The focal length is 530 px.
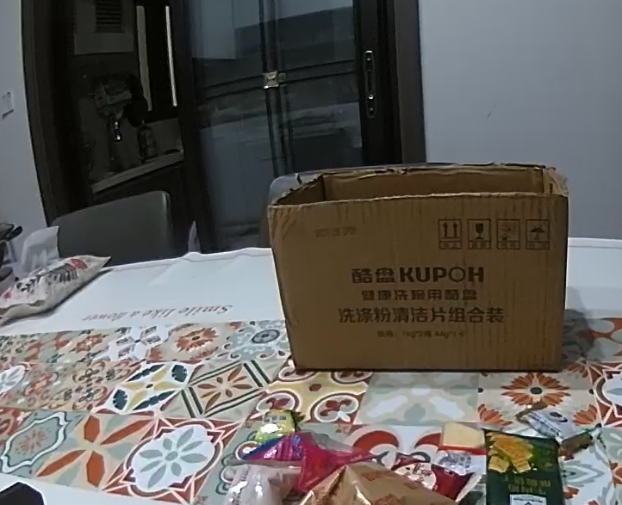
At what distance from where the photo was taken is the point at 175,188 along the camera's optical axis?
114.01 inches

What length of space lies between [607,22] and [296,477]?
1470 millimetres

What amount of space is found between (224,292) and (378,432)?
41.5cm

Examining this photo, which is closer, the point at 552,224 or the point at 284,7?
the point at 552,224

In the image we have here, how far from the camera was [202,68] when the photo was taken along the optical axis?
5.951 feet

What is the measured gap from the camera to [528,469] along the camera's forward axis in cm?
27.3

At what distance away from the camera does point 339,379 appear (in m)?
0.449

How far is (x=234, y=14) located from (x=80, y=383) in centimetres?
150.9

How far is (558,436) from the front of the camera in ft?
1.001

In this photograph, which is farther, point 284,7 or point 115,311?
point 284,7

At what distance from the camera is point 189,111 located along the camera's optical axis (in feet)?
6.125

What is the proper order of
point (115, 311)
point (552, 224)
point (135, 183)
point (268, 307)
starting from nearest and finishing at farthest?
point (552, 224), point (268, 307), point (115, 311), point (135, 183)

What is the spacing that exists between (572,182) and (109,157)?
2.704m

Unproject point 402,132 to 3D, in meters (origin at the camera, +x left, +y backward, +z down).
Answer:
(-0.252, -1.543, -0.362)

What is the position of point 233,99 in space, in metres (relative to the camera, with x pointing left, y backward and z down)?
(0.290, -1.811, -0.540)

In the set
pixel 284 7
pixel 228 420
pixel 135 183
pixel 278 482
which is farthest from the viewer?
pixel 135 183

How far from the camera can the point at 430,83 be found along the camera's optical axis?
1471 millimetres

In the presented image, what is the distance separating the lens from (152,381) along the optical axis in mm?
516

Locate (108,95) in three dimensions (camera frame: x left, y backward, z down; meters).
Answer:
(1.323, -3.121, -1.041)

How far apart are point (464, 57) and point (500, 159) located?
0.325 m

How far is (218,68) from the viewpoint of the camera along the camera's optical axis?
179.6 centimetres

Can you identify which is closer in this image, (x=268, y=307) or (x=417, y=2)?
(x=268, y=307)

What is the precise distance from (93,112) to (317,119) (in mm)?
1901
